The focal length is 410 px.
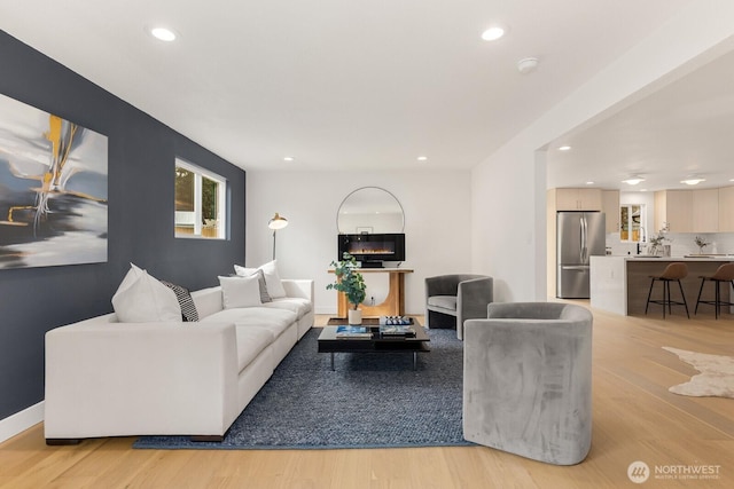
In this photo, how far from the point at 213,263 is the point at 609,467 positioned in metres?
4.71

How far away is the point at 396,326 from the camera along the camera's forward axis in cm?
379

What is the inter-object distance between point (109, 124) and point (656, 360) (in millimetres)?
5345

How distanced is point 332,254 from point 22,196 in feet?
14.7

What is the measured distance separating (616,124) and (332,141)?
3.01m

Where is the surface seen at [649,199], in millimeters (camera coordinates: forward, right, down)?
(9375, 6502, -1029)

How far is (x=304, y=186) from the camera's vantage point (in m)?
6.66

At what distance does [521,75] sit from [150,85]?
2.77 m

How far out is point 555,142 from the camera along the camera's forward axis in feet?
12.5

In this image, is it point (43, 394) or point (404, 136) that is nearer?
point (43, 394)

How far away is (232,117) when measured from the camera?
12.8ft

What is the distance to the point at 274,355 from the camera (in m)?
3.48

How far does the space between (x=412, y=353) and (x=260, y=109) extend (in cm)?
260

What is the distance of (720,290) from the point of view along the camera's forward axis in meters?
6.78

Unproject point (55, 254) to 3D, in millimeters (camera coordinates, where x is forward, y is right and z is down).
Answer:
(2668, -2038, 68)

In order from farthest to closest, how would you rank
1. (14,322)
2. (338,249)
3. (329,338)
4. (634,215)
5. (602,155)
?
1. (634,215)
2. (338,249)
3. (602,155)
4. (329,338)
5. (14,322)

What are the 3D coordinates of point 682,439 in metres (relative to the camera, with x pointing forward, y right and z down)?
(2.35, 1.82, 1.12)

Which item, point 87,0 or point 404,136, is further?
point 404,136

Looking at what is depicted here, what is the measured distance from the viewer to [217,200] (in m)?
5.88

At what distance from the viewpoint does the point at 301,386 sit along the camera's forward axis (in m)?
3.21

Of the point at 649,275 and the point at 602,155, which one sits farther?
the point at 649,275

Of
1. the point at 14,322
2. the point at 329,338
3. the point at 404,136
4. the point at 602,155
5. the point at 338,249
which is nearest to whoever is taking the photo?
the point at 14,322

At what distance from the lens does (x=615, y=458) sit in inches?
83.8
